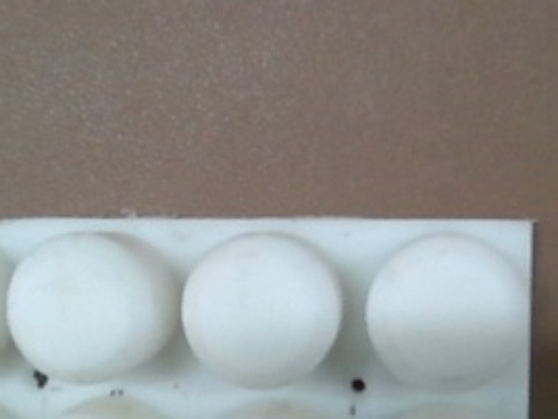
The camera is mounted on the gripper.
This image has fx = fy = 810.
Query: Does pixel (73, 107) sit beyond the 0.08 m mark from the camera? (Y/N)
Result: Y
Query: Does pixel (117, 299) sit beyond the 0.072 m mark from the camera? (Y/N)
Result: Y
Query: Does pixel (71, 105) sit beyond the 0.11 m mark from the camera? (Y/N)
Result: Y
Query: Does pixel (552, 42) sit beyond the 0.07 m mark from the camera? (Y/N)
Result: Y
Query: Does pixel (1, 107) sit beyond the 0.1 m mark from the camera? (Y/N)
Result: Y
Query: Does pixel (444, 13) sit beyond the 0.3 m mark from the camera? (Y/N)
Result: N
